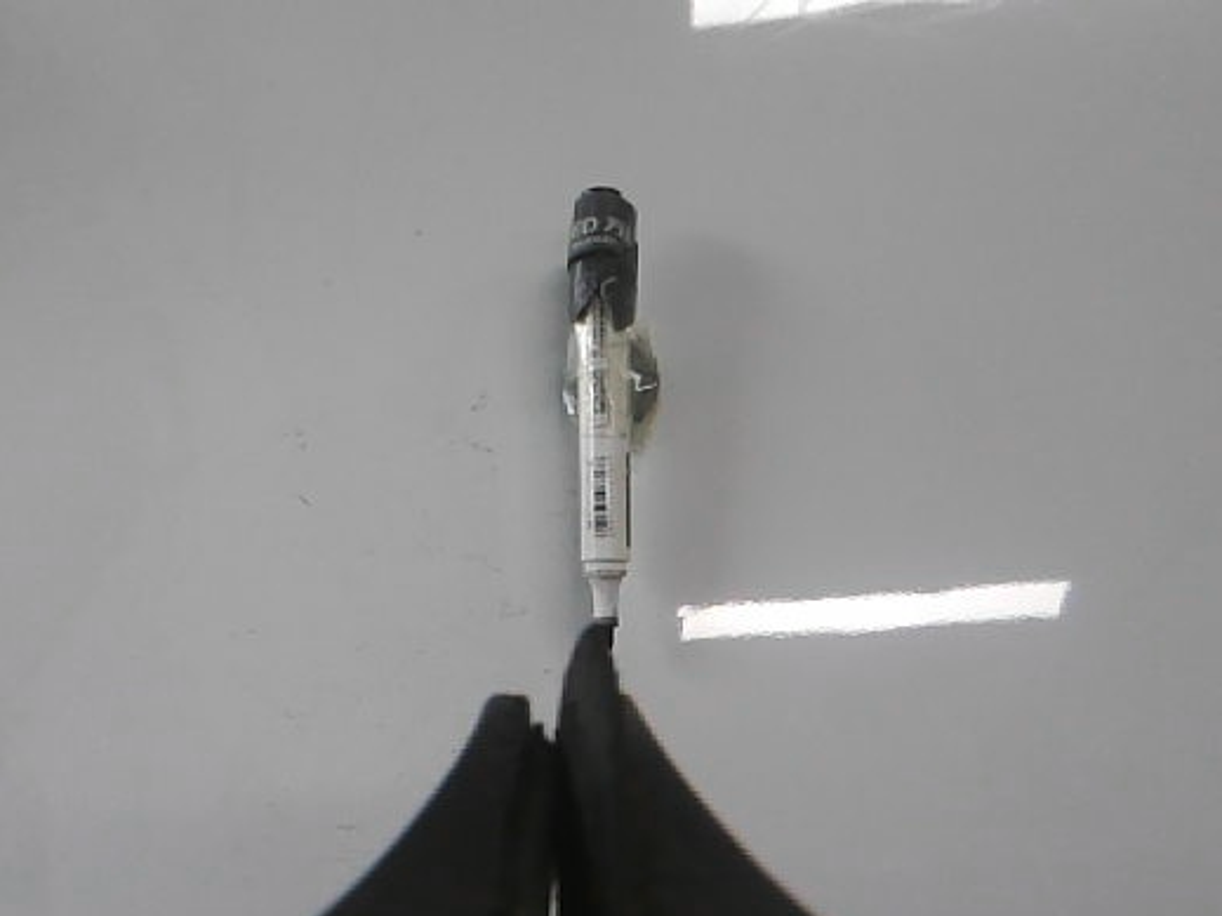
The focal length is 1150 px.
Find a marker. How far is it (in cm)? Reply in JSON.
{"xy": [601, 236], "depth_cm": 33.7}
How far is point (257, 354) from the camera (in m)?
0.366
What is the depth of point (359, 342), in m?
0.366
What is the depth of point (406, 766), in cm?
34.4
